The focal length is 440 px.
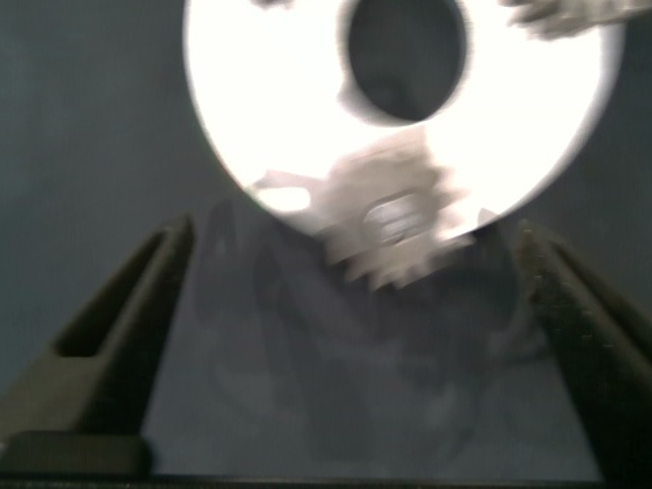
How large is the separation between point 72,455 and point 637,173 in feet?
0.635

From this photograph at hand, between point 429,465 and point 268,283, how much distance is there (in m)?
0.110

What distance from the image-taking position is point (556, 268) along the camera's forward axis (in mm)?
104

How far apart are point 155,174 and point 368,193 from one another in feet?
0.257

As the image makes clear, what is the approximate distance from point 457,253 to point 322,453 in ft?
0.343

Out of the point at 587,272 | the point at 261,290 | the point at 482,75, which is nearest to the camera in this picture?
the point at 587,272

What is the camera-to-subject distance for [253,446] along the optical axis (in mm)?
191

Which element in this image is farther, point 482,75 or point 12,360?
point 12,360

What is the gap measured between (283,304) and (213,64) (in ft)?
0.300

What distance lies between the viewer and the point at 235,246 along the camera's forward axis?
168 mm

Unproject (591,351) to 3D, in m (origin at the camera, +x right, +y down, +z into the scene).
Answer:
(0.054, 0.022, 0.091)

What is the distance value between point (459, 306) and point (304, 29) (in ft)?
0.386

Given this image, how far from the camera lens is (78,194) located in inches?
6.38

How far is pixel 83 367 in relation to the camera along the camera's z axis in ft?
0.245

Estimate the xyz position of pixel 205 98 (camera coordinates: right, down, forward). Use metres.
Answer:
(-0.041, -0.050, 0.149)

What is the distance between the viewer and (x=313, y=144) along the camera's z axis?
0.153 meters

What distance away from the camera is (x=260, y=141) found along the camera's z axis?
0.153 m

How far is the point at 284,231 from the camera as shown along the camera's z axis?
0.167m

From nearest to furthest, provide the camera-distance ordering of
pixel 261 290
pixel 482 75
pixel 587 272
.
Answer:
1. pixel 587 272
2. pixel 482 75
3. pixel 261 290

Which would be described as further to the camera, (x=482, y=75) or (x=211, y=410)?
(x=211, y=410)

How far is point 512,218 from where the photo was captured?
0.168 metres

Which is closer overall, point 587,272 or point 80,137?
point 587,272

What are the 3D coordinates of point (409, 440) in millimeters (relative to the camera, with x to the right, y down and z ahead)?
(36, 86, 192)
